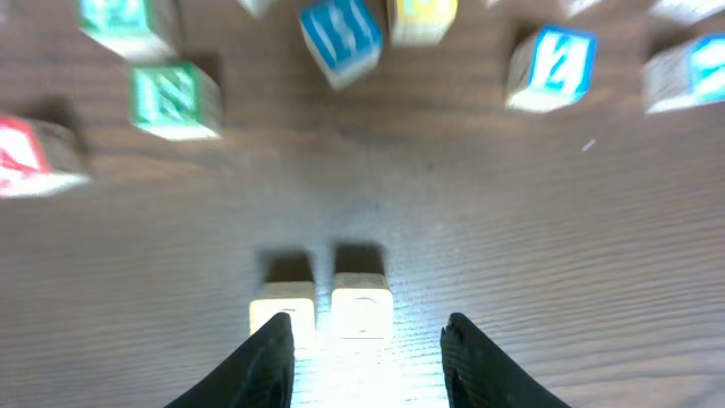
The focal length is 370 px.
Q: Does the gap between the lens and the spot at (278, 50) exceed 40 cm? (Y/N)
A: N.
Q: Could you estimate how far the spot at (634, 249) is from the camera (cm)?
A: It's about 21.4 cm away.
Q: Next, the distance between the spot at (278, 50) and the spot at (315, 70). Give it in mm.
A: approx 22 mm
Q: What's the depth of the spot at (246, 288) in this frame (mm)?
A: About 200 mm from the camera.
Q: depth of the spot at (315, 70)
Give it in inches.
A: That's 7.6 in.
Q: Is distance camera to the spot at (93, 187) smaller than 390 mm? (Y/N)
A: Y.
